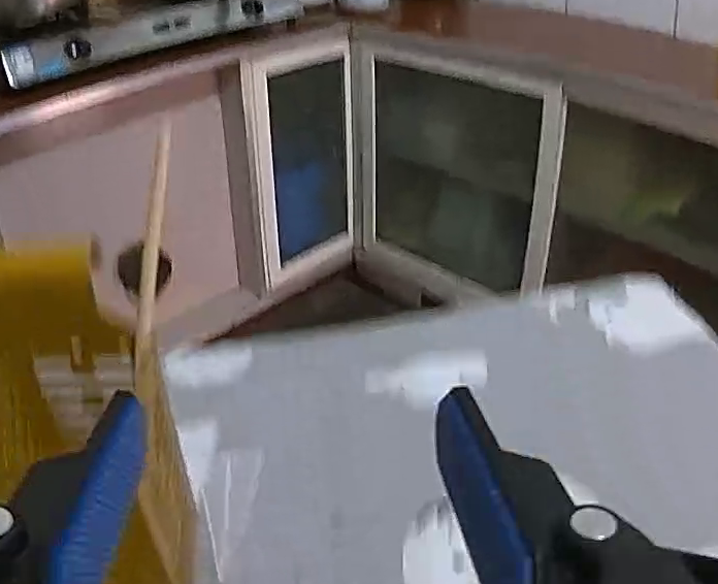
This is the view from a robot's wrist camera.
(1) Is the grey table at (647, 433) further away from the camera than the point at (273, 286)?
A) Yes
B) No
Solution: B) No
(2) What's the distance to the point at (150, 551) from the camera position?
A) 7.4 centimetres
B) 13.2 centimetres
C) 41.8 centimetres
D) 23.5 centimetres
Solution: D) 23.5 centimetres
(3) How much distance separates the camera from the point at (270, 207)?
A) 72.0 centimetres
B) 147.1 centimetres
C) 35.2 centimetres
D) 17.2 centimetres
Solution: B) 147.1 centimetres
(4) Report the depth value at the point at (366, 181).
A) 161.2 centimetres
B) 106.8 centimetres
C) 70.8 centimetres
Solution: A) 161.2 centimetres
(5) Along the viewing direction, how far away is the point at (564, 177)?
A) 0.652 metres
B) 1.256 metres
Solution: B) 1.256 metres
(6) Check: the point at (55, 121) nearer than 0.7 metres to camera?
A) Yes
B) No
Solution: B) No
